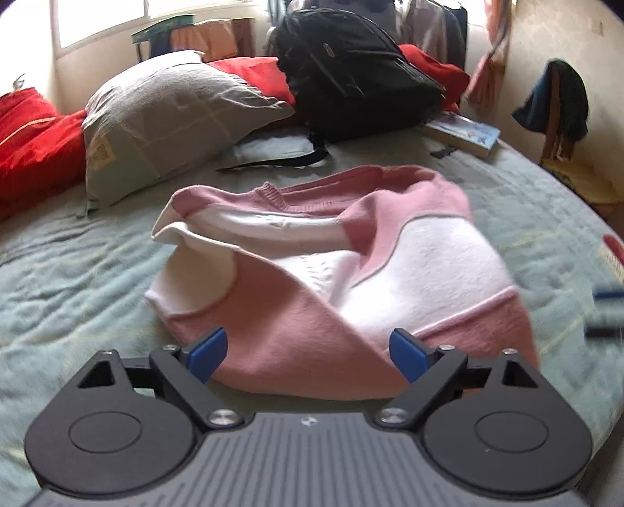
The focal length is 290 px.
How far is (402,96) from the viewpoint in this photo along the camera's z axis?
1.659 feet

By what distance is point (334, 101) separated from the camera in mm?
491

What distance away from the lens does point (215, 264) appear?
25.6cm

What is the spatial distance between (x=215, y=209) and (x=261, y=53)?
5.633 feet

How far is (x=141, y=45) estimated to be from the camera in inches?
46.42

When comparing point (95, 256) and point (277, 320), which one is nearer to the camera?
point (277, 320)

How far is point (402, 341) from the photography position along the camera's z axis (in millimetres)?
127

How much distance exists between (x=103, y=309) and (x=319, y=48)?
1.945 feet

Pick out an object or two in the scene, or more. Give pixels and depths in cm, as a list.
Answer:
- grey pillow (172, 117): 46.6 cm
- black backpack (351, 74): 46.8 cm

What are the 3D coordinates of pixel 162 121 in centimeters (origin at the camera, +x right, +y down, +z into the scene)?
(-28.1, -27.3, 46.1)

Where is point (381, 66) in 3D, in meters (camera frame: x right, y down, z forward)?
(0.151, -0.406, 0.489)

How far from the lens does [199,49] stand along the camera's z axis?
3.956 ft

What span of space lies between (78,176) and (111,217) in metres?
0.27

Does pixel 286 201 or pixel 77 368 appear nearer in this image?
pixel 77 368

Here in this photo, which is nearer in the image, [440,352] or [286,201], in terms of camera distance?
[440,352]

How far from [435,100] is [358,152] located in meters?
0.25

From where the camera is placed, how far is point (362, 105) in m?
0.48

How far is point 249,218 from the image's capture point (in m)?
0.32
